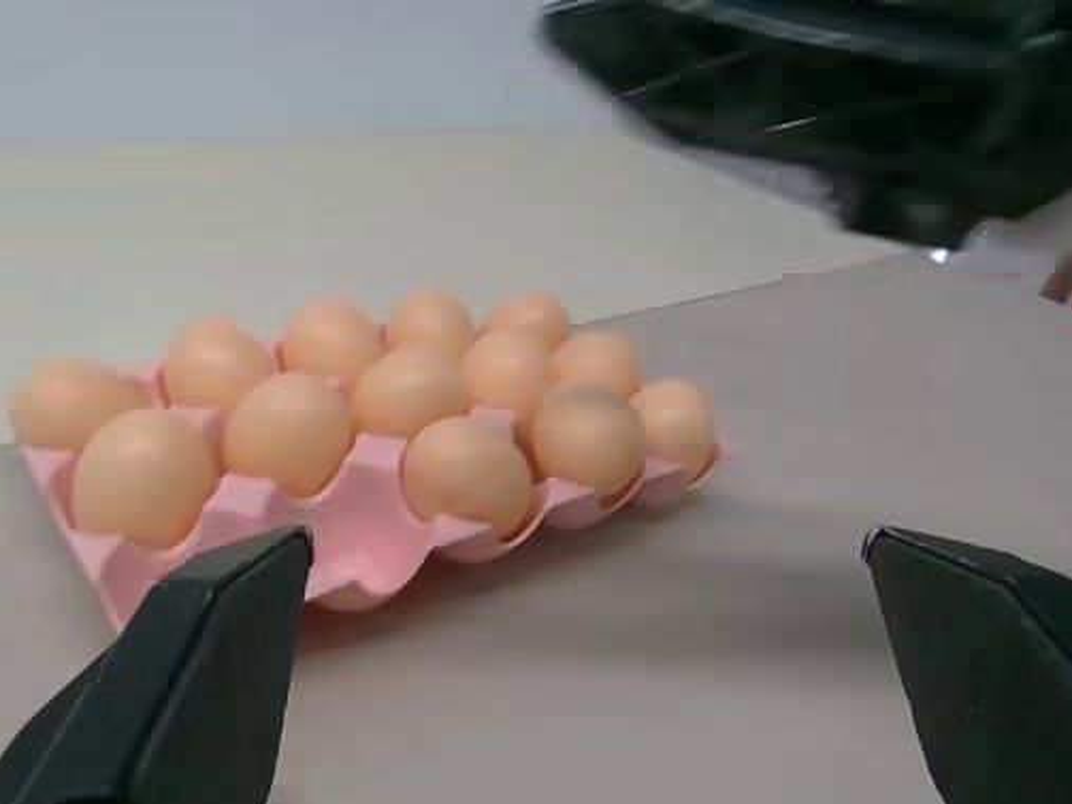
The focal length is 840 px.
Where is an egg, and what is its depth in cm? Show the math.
Pixel: (148, 468)
Edges: (78, 460), (211, 491)
Apparent span = √((211 − 78)² + (491 − 460)²) = 137 px
Actual span ≈ 3.7 cm
Distance from the camera = focal length × actual span ÷ apparent span = 840 × 3.7 ÷ 137 = 22.7 cm
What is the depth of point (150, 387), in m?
0.28
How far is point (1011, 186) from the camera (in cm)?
14.6
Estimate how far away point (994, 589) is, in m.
0.08
